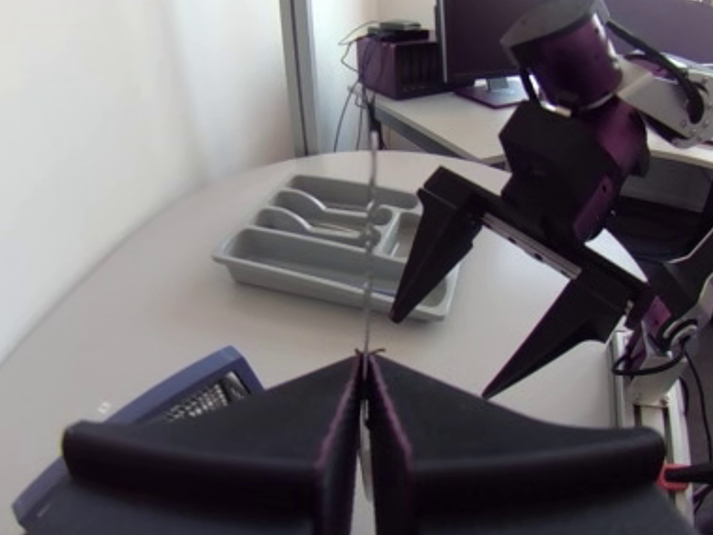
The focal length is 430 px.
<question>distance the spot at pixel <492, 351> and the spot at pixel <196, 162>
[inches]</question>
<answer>32.4 inches</answer>
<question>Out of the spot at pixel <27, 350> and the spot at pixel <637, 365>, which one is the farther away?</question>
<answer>the spot at pixel <27, 350></answer>
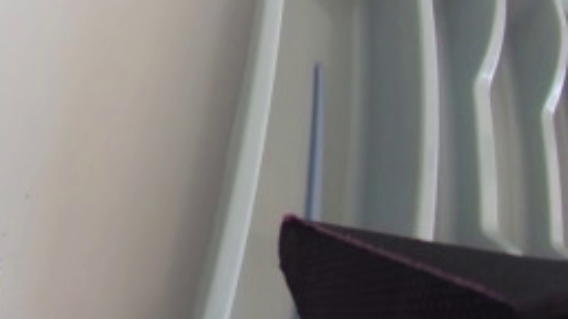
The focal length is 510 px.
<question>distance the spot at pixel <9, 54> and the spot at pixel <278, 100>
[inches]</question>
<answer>5.4 inches</answer>
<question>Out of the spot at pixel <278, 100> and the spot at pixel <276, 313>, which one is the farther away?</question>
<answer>the spot at pixel <278, 100></answer>
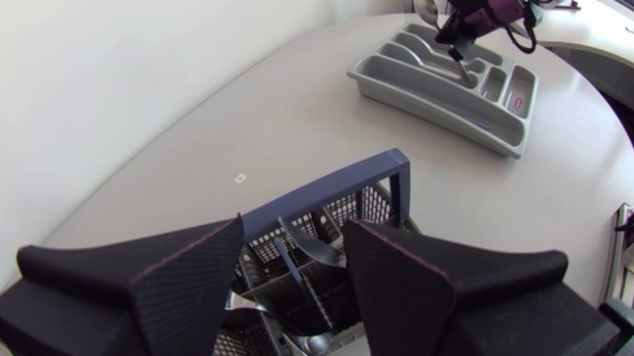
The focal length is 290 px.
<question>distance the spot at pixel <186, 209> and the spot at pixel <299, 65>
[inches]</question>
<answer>17.2 inches</answer>
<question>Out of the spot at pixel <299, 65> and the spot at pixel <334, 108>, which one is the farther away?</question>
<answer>the spot at pixel <299, 65></answer>
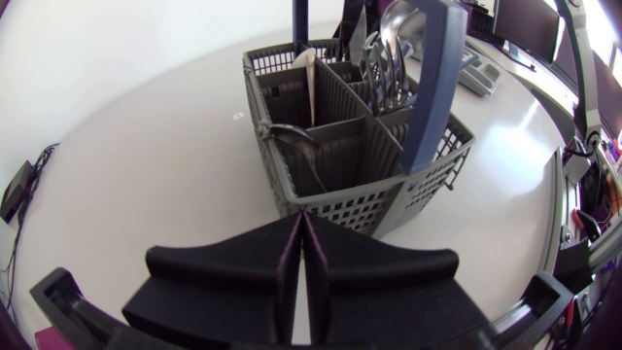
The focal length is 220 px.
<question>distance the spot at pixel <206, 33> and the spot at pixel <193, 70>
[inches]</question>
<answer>5.7 inches</answer>
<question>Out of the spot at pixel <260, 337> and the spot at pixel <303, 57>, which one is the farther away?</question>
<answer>the spot at pixel <303, 57></answer>
